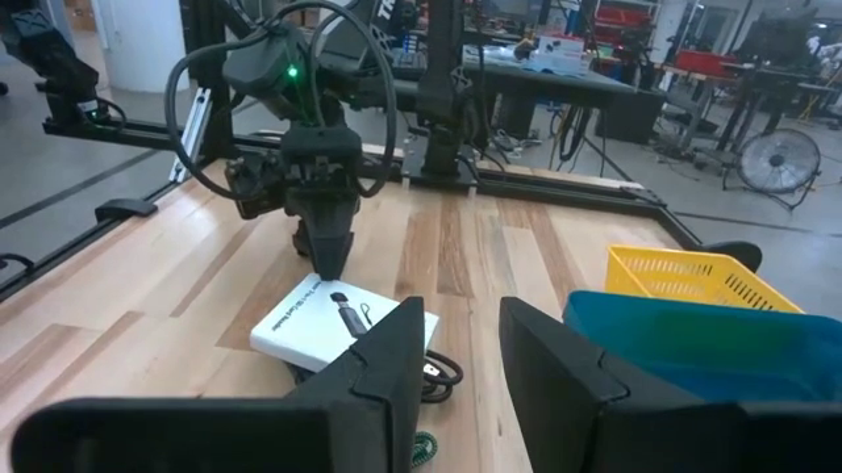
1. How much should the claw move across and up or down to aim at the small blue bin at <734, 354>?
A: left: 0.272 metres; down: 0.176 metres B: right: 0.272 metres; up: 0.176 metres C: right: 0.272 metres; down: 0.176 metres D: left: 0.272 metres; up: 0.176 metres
C
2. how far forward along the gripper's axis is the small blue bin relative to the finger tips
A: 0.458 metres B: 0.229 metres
B
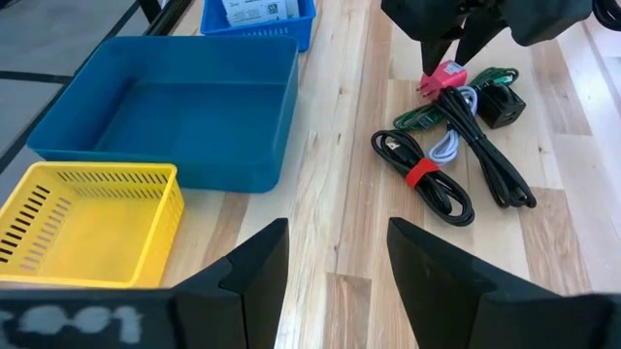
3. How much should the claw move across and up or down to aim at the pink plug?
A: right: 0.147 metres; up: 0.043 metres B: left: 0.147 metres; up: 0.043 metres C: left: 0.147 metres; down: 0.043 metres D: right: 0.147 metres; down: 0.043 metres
A
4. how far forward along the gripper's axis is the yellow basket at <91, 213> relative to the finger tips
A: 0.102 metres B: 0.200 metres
B
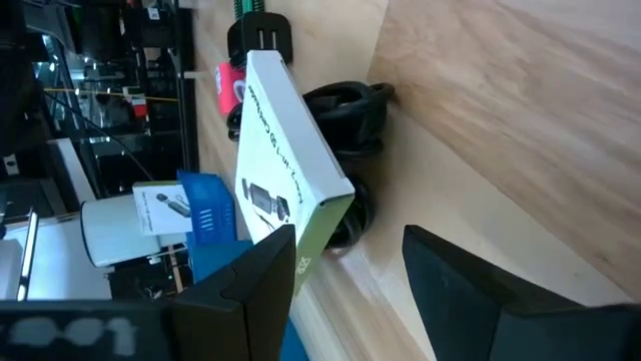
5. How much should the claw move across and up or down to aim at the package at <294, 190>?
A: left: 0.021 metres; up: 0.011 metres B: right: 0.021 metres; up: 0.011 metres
A
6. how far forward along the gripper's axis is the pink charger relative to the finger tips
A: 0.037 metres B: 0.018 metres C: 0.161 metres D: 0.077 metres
C
